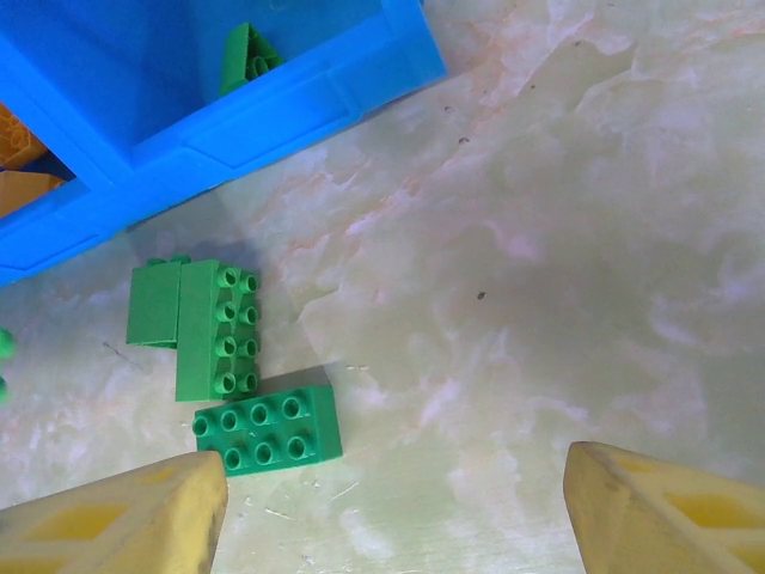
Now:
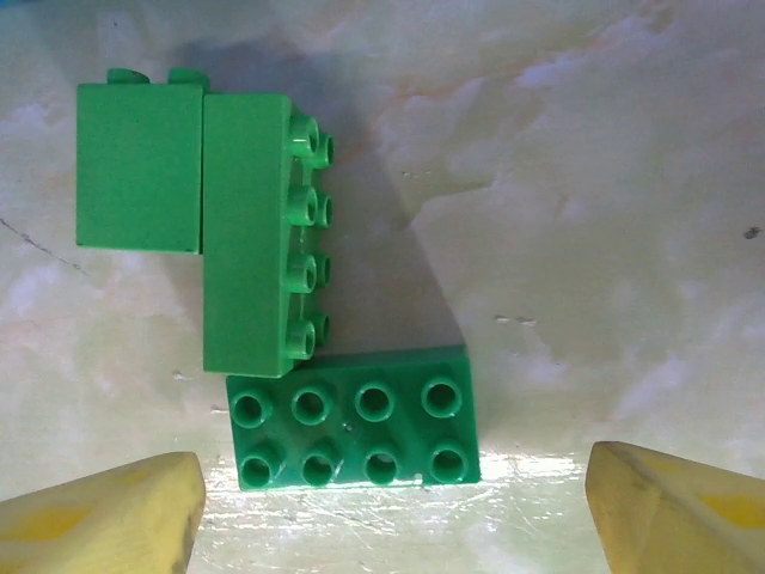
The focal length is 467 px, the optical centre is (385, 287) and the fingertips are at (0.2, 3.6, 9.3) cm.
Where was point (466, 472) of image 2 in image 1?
[306, 452]
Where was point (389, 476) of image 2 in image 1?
[267, 459]
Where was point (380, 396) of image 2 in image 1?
[263, 410]
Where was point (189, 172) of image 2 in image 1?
[173, 302]
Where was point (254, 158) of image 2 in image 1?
[199, 290]
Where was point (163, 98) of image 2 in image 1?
[165, 269]
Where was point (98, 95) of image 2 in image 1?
[140, 272]
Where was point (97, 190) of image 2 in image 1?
[135, 317]
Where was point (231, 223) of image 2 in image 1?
[189, 323]
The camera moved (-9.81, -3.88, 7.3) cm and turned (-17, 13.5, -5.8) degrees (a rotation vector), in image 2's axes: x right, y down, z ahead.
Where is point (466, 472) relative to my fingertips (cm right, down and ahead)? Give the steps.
Match in image 1: (306, 452)
Lens distortion: small
With the camera's turn undone = (306, 452) rotated by (17, -13.5, 5.8) degrees = (183, 299)
Parallax in x = 183 - 466 = -283 px
Pixels from centre = 183 - 385 = -202 px
Depth = (focal length * move right - pixels from centre * move ahead) / parallax = (467 * (-9.81) - (-202) * 7.3) / (-283) = (-4581.27 - (-1474.6)) / (-283) = -3106.67 / (-283) = 11.0 cm
Right of the camera = (x - centre x) * depth / focal length = (466 - 385) * 11.0 / 467 = 1.9 cm
Down from the camera = (y - centre y) * depth / focal length = (472 - 287) * 11.0 / 467 = 4.4 cm
Offset = (right, down, depth) - fingertips = (1.9, 4.4, 11.0) - (0.2, 3.6, 9.3) = (1.7, 0.8, 1.7) cm
Between the fingers? maybe
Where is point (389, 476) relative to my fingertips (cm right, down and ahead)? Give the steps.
Match in image 1: (267, 459)
Lens distortion: small
With the camera's turn undone = (267, 459) rotated by (17, -13.5, 5.8) degrees = (140, 303)
Parallax in x = 140 - 389 = -249 px
Pixels from centre = 140 - 385 = -245 px
Depth = (focal length * move right - pixels from centre * move ahead) / parallax = (467 * (-9.81) - (-245) * 7.3) / (-249) = (-4581.27 - (-1788.5)) / (-249) = -2792.77 / (-249) = 11.2 cm
Right of the camera = (x - centre x) * depth / focal length = (389 - 385) * 11.2 / 467 = 0.1 cm
Down from the camera = (y - centre y) * depth / focal length = (476 - 287) * 11.2 / 467 = 4.5 cm
Offset = (right, down, depth) - fingertips = (0.1, 4.5, 11.2) - (0.2, 3.6, 9.3) = (-0.1, 0.9, 1.9) cm
Between the fingers? maybe
